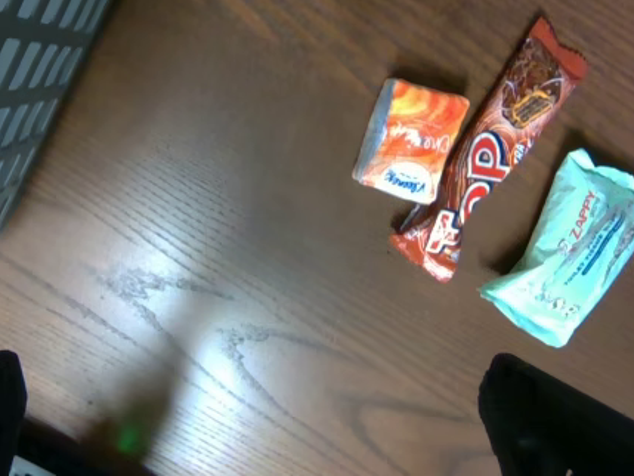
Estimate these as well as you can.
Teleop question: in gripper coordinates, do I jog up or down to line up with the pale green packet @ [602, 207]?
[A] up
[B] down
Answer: B
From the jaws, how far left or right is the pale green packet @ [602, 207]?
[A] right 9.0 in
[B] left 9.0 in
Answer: A
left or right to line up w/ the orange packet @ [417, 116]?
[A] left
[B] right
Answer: B
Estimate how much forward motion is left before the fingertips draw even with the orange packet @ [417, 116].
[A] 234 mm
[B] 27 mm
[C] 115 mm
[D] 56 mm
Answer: A
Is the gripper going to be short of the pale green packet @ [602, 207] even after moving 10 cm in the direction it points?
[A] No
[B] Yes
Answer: B
